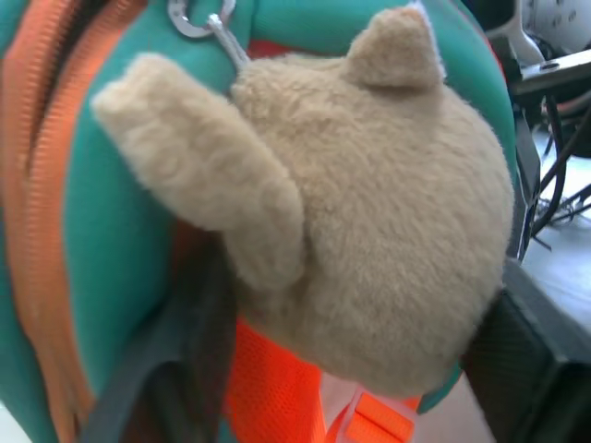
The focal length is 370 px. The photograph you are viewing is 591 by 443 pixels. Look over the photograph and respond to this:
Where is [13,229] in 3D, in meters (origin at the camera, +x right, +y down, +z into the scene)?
(-0.061, 0.001, 0.078)

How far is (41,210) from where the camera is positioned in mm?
70

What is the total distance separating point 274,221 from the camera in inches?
2.41

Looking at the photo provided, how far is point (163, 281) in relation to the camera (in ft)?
0.230

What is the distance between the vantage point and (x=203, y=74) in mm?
77

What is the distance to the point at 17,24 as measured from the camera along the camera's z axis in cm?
7.5

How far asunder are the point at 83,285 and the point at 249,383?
49mm

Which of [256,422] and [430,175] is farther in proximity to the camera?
[256,422]

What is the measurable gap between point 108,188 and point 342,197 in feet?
0.134

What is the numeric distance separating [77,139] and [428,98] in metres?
0.065

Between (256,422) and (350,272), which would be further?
(256,422)

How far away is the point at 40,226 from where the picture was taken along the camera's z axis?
7.0cm

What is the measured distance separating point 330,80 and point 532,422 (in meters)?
0.073

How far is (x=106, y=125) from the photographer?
0.193 feet

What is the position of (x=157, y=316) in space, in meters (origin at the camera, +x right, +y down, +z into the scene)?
(-0.026, 0.017, 0.067)

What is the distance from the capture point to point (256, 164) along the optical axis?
6.1 centimetres

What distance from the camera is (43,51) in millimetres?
73

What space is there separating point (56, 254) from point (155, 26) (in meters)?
0.051

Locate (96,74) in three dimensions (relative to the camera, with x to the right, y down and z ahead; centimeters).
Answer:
(-4.0, -3.0, 7.3)

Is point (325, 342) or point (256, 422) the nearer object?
point (325, 342)

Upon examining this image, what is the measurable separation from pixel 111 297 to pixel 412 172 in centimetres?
5.9
